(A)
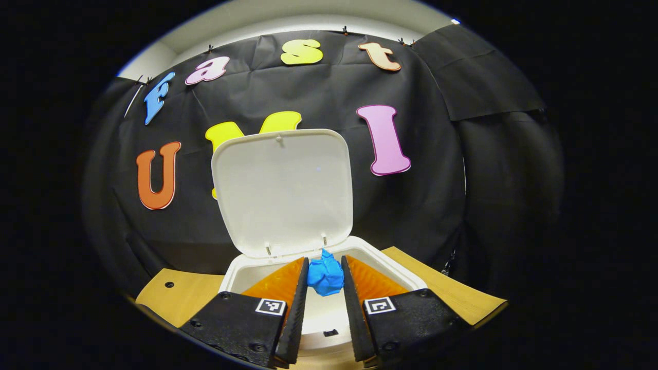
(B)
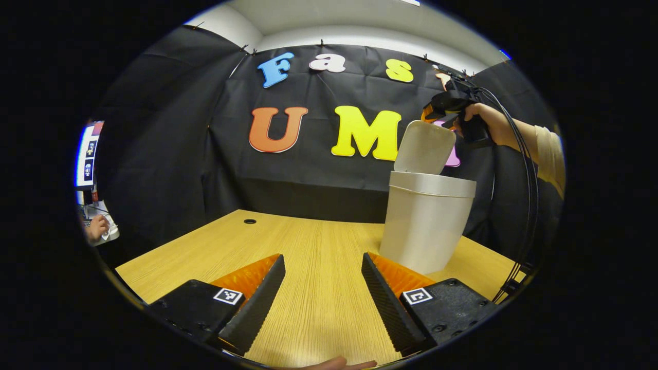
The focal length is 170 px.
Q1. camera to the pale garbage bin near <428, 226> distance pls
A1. Approx. 10.6 inches.

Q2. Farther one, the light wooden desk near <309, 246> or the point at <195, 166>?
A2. The point at <195, 166>.

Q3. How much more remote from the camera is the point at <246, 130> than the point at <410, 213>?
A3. Approx. 15.5 inches.

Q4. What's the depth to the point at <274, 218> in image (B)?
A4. Approx. 26.8 inches.

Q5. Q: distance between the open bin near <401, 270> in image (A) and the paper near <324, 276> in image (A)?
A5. Approx. 3.7 inches.

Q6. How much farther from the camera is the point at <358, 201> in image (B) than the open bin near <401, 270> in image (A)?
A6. 22.9 inches.

